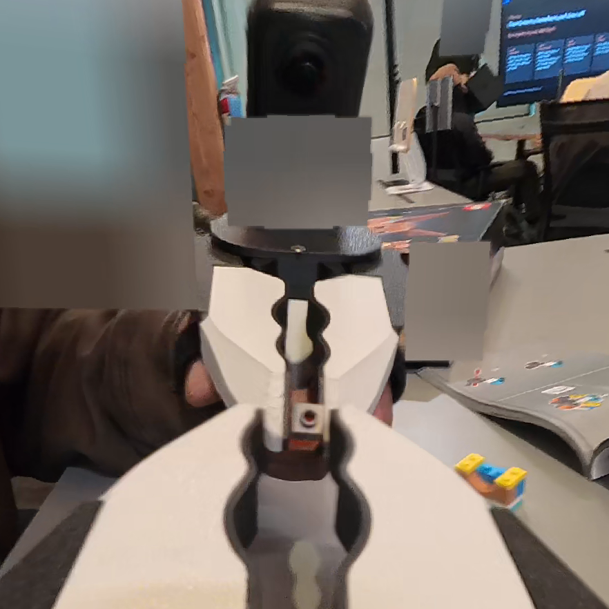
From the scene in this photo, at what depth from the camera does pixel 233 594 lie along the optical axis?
2.76 inches

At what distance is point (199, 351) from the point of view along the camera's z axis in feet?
0.669

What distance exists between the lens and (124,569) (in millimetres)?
74

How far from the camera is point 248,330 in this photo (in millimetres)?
179

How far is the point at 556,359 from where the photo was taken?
44.2 centimetres

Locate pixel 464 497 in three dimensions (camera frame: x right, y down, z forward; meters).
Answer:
(0.028, 0.034, 0.093)

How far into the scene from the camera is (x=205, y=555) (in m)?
0.077

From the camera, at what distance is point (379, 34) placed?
5.601m

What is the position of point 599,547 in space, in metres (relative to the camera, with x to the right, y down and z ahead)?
(0.138, 0.113, 0.240)

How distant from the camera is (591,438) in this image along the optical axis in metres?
0.301

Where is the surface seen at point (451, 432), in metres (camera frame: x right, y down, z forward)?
(0.098, 0.087, 0.359)

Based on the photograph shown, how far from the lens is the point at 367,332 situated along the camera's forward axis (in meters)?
0.186
